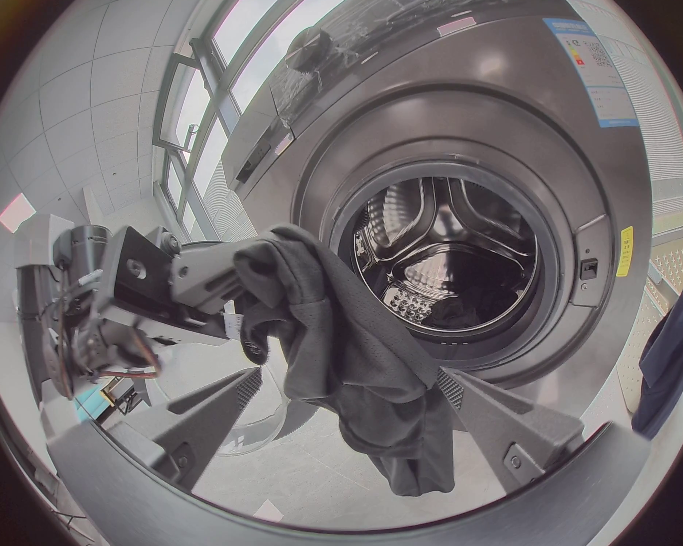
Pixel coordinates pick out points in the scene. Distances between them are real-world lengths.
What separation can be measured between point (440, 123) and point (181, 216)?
4027 millimetres

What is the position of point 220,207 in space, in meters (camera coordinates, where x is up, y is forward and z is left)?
(0.743, 1.861, 1.363)

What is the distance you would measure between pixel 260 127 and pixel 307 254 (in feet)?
0.850

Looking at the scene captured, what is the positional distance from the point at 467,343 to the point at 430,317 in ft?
0.473

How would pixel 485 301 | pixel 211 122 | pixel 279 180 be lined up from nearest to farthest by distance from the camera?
pixel 279 180 → pixel 485 301 → pixel 211 122

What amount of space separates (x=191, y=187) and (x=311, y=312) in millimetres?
3035

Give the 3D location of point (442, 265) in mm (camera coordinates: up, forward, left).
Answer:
(21, 492, -282)

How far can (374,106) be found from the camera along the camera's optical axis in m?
0.150

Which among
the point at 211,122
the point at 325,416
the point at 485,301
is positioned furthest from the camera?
the point at 211,122

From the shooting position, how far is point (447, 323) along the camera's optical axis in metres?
0.368

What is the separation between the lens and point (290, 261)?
8.1 cm

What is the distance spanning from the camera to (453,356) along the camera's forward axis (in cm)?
27.5

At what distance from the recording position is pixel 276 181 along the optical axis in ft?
0.884

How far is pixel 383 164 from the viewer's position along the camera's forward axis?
0.606 ft

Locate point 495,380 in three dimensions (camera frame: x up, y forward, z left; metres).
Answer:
(-0.180, 0.231, -0.256)

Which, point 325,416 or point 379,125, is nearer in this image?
point 379,125

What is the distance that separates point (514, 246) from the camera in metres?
0.360

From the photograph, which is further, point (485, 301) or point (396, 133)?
point (485, 301)

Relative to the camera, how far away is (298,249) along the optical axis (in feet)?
0.281

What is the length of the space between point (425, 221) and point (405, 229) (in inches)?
2.58

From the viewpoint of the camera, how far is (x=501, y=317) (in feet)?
0.826

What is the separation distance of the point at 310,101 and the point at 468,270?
508 millimetres

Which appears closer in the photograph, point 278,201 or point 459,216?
point 278,201
